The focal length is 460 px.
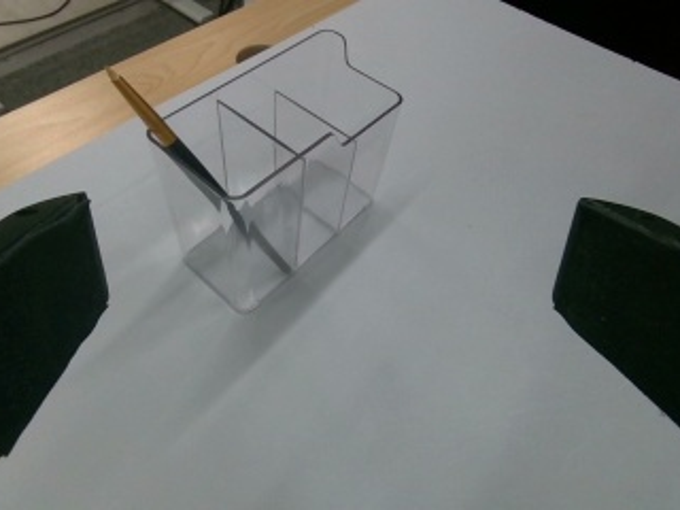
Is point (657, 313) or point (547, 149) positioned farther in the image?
point (547, 149)

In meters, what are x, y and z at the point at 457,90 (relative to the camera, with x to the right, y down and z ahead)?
(0.102, -0.144, 0.412)

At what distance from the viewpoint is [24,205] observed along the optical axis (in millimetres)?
291

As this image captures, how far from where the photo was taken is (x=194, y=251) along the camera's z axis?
0.253m

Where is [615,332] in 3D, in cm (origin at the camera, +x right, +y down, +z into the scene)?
(4.6, 1.3, 8.1)

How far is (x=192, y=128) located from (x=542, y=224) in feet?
0.801

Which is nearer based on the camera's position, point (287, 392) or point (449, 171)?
point (287, 392)

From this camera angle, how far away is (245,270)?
23.0 centimetres

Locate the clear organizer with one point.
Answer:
(279, 192)

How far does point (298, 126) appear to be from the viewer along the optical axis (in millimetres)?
262

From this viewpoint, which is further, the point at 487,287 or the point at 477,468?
the point at 487,287

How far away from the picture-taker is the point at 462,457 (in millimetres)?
234

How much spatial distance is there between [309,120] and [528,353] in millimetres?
182

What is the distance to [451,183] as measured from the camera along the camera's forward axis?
346 millimetres

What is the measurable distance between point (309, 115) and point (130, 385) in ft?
0.566

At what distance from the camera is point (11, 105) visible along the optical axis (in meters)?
1.245

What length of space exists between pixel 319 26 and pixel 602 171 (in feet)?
0.933

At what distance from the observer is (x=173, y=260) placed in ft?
0.919

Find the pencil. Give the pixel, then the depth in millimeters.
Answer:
(181, 160), 194 millimeters
